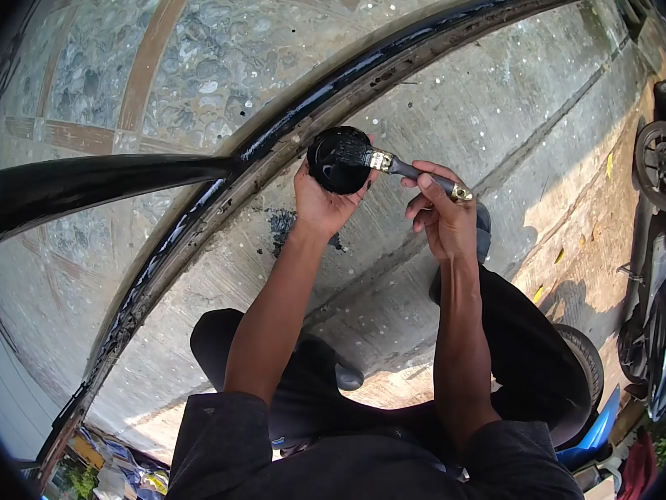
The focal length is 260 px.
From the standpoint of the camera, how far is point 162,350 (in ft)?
2.10

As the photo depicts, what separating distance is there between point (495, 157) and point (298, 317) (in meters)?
0.55

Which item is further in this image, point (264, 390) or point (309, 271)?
point (309, 271)

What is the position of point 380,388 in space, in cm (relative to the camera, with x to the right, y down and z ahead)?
(16.0, 47.8, 78.4)

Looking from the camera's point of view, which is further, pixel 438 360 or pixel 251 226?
pixel 251 226

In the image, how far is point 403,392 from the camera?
0.81m

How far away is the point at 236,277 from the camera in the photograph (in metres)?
0.55

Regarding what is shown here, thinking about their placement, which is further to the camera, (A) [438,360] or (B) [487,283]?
(B) [487,283]

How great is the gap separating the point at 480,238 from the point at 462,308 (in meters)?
0.30

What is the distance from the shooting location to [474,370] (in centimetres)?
27.9

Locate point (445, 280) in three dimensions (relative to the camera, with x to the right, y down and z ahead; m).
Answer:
(0.149, 0.041, 0.317)

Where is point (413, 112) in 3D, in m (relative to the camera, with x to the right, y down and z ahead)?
(0.159, -0.273, 0.438)

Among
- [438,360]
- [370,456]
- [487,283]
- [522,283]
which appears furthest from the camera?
[522,283]

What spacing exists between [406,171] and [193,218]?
40.6 centimetres

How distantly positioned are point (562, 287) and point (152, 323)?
1.42 meters

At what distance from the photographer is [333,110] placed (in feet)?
1.68

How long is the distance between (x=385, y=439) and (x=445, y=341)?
19.3 cm

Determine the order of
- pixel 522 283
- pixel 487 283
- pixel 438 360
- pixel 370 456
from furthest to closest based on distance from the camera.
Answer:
pixel 522 283
pixel 487 283
pixel 438 360
pixel 370 456

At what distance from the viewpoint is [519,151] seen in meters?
0.49

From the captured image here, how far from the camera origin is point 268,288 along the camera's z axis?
32.4 centimetres

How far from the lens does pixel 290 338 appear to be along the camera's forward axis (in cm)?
32.4

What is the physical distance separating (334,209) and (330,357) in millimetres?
436

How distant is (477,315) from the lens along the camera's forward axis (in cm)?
29.2
